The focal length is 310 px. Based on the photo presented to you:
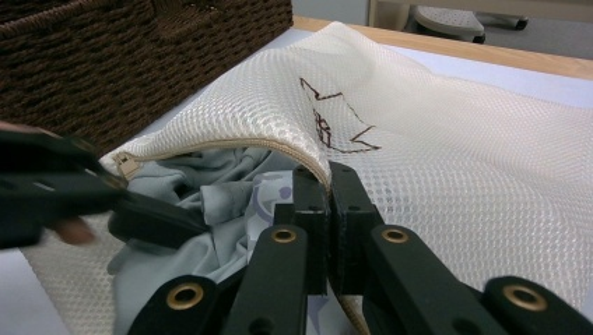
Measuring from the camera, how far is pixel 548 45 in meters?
1.443

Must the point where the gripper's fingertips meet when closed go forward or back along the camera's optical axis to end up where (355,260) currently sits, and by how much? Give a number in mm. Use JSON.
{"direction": "back", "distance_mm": 33}

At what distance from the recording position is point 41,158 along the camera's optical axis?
12.0 centimetres

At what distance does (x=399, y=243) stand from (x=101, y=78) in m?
0.284

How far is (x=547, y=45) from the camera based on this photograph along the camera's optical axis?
1.444 metres

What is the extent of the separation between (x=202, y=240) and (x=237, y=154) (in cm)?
5.9

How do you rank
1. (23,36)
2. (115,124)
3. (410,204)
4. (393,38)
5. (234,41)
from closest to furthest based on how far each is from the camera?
(410,204)
(23,36)
(115,124)
(234,41)
(393,38)

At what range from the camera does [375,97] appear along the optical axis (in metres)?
0.289

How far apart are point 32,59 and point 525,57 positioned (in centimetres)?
49.0

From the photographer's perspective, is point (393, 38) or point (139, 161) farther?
point (393, 38)

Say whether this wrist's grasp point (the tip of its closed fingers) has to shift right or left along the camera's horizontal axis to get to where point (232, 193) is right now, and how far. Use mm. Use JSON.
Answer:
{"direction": "left", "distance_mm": 37}

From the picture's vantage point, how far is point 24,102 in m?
0.223

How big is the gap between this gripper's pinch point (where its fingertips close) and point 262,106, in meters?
0.037

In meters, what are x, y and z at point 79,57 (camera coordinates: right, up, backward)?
(-0.173, 0.087, -0.240)

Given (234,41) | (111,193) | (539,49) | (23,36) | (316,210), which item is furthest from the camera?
(539,49)

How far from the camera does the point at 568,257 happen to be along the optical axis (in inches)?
6.00

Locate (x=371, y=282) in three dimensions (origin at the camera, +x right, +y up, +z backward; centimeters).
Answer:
(1.8, -2.7, -7.2)

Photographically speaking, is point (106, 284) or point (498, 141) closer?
point (106, 284)

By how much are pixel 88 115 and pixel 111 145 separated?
0.034 m

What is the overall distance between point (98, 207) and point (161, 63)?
0.794 feet

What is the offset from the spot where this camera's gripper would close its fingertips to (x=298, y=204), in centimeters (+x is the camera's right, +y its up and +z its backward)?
(-0.8, -0.3, 3.0)

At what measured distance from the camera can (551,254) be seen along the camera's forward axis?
153 mm

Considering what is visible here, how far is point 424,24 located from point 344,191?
1816mm

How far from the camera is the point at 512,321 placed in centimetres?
5.1

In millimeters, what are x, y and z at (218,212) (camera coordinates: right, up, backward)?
(-32, -19, -125)

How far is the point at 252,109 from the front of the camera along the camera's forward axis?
0.370ft

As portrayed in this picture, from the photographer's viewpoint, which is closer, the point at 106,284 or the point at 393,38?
the point at 106,284
